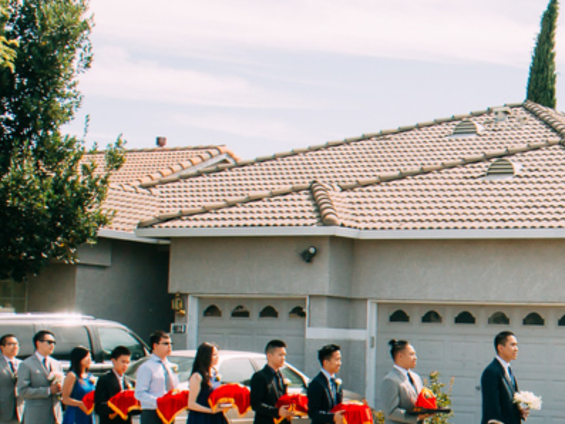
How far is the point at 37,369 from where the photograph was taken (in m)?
14.6

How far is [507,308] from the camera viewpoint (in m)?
20.5

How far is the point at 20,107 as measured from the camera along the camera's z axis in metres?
23.6

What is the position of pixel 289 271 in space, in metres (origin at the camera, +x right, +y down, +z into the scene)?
(0.12, 0.92, 21.53)

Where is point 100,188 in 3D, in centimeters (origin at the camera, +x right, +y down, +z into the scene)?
(-303, -39, 2366)

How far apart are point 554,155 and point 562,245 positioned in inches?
141

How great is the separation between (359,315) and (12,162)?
20.6ft

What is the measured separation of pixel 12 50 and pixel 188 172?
26.2 feet

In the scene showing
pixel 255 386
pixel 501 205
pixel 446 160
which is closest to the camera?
pixel 255 386

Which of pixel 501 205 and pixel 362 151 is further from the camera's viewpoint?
pixel 362 151

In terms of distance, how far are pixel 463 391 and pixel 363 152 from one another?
726cm

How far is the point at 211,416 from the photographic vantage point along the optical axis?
13886 mm

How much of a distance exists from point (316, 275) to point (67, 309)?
5.38 metres

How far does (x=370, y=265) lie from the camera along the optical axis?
2150 centimetres

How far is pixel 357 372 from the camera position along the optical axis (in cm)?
2133

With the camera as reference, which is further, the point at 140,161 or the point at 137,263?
the point at 140,161

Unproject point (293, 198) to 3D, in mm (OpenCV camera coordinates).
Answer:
(199, -221, 22724)

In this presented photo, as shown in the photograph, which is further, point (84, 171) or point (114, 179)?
point (114, 179)

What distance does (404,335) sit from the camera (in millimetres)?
21414

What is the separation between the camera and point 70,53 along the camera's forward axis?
77.8 ft

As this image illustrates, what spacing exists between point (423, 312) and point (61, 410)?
7781mm

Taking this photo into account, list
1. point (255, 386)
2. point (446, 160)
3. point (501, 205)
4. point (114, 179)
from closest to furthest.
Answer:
point (255, 386), point (501, 205), point (446, 160), point (114, 179)

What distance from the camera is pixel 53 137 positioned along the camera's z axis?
23.6 meters
